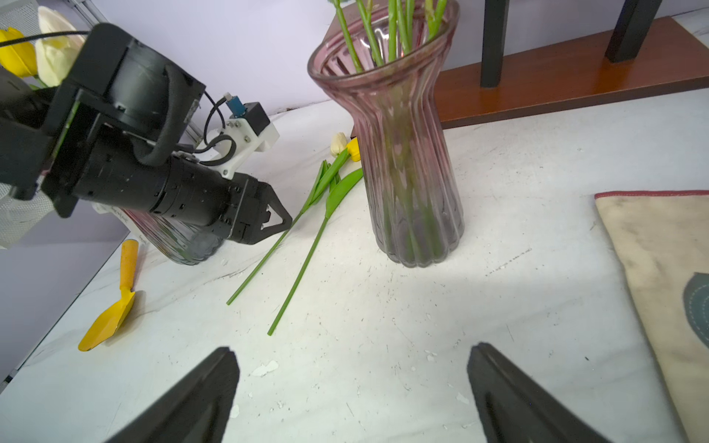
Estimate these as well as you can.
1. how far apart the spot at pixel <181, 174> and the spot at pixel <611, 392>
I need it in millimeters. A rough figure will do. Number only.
384
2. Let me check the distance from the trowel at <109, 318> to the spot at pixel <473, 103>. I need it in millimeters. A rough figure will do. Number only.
685
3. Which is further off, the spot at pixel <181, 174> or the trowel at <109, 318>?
trowel at <109, 318>
